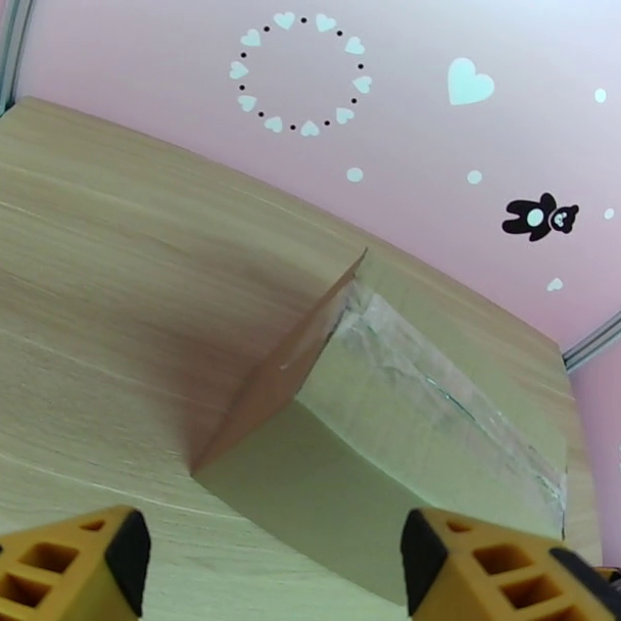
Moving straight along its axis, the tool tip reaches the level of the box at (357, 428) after 88 millimetres.
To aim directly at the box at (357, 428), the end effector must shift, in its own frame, down.
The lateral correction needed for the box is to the right.
